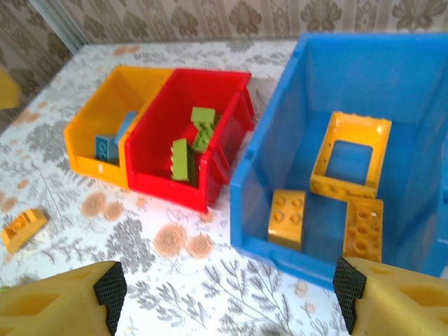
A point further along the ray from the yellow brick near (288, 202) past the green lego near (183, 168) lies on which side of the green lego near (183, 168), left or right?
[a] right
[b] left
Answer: [b]
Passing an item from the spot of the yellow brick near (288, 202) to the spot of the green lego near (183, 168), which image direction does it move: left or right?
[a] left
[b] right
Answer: [a]
